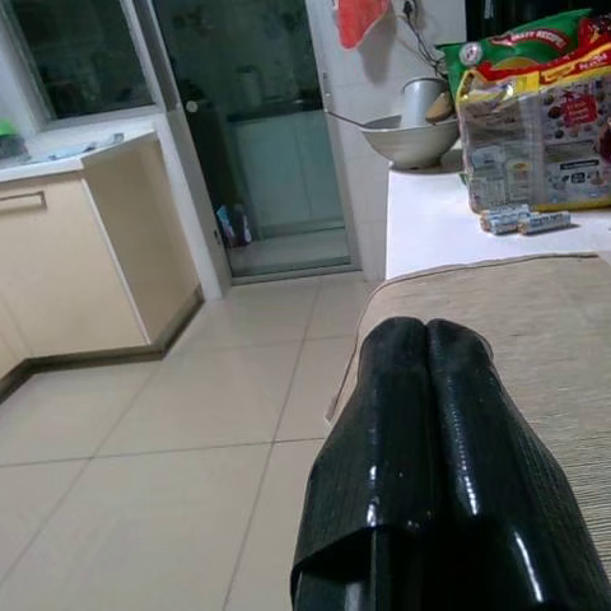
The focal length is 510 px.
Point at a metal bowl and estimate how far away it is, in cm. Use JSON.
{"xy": [409, 147], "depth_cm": 72.3}
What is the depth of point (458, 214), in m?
0.542
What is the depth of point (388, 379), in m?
0.074
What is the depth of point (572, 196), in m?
0.501
